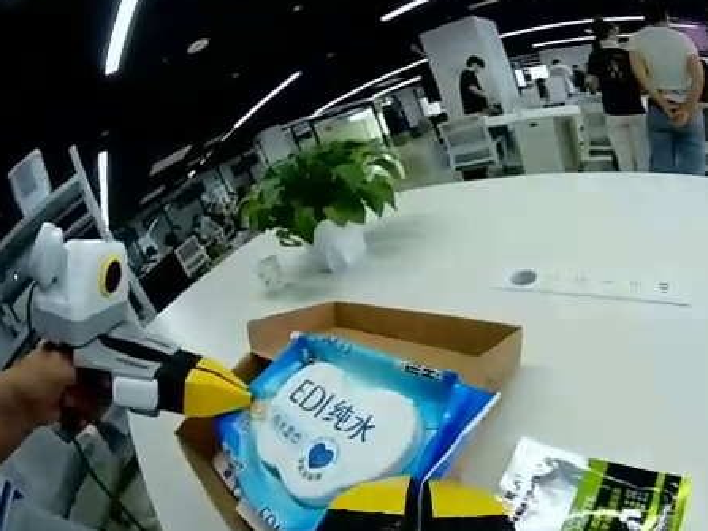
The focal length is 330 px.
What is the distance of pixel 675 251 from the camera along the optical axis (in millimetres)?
338

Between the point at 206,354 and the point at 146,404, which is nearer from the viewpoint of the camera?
the point at 146,404

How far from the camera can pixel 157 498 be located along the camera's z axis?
0.361 metres

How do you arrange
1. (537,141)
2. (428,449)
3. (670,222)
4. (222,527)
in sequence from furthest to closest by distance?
(537,141) → (670,222) → (222,527) → (428,449)

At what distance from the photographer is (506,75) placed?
14.822ft

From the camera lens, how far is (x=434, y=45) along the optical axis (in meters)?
4.691

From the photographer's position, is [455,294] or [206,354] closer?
[455,294]

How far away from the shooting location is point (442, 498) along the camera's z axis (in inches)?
3.03

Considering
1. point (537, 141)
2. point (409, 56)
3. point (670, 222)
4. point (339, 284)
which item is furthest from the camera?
point (409, 56)

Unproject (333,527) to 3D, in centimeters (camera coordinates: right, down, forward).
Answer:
(-0.8, 6.4, 6.5)

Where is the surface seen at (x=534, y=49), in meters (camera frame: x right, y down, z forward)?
(2.917, -4.086, 4.501)

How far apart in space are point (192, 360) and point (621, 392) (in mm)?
368

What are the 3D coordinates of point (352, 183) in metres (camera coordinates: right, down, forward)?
(-0.007, -0.163, 0.652)

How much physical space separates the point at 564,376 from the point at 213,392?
0.316 m

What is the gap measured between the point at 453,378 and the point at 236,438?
0.142 meters

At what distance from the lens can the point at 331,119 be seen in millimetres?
5930

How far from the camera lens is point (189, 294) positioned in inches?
58.26

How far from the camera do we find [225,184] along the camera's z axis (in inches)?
237.23

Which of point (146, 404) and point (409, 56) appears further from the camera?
point (409, 56)

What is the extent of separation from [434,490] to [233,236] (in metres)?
6.026

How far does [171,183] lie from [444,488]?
22.022 feet

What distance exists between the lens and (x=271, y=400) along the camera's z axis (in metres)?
0.197

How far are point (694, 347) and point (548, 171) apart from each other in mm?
2989
